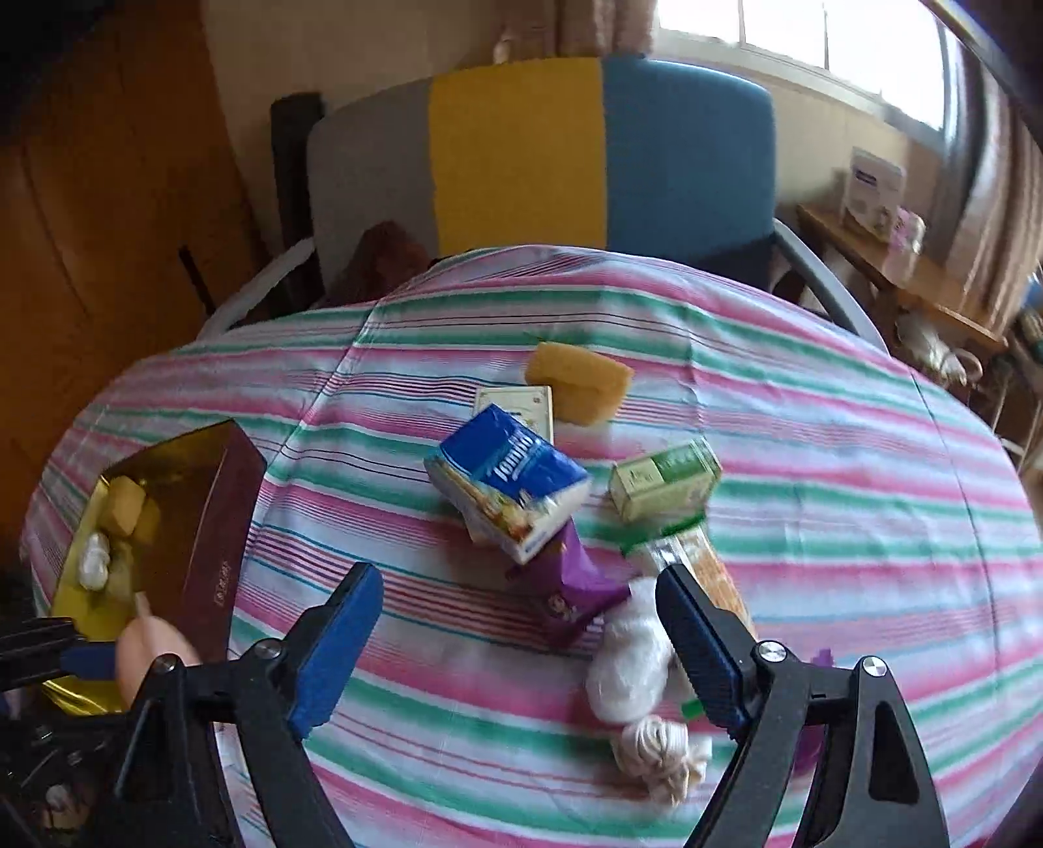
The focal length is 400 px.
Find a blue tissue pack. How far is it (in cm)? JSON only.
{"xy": [512, 483], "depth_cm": 17.6}
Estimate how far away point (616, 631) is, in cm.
16.5
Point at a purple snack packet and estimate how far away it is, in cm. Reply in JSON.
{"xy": [567, 597], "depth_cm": 18.3}
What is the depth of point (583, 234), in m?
0.731
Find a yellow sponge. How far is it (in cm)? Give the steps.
Location: (579, 382)
Opposite edges: (526, 368), (622, 402)
Size in the image = √((622 - 526)² + (402 - 368)²) = 102 px
Actual size ≈ 6.8 cm
Depth = focal length · actual size / size in the image = 400 · 6.8 / 102 = 26.7 cm
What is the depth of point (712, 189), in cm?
56.6
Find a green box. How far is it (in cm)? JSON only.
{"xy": [664, 479], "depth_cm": 21.4}
